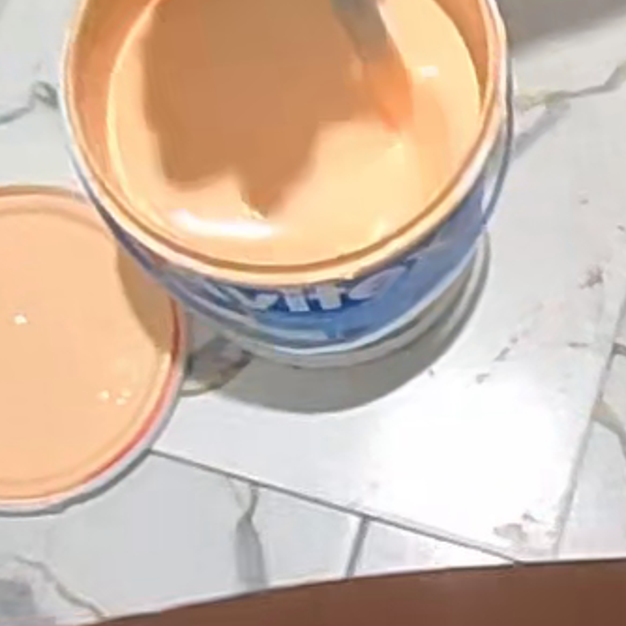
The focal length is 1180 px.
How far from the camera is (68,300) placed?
0.673m

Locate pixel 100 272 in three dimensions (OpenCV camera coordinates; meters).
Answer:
(-0.116, -0.022, 0.672)

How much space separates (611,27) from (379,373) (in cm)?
25.0

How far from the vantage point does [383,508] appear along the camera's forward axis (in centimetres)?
63.4

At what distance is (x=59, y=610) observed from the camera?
63.8 cm

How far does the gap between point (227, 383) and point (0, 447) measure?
0.414 feet

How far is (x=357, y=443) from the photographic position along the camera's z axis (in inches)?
25.37

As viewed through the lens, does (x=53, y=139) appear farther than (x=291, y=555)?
Yes

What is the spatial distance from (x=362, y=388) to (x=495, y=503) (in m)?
0.096

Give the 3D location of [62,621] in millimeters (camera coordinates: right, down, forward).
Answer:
(-131, 162, 633)

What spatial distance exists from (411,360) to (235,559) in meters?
0.144

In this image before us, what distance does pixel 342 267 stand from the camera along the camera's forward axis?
478 millimetres

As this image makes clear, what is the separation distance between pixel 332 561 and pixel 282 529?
3.3 centimetres

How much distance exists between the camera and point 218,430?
652 mm

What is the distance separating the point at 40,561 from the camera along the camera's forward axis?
0.648 meters

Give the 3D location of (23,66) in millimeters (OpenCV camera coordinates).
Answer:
(-166, -142, 718)

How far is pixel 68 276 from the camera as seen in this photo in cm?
67.6

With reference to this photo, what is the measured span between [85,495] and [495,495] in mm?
222

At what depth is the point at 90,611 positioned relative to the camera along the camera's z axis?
63.6 cm
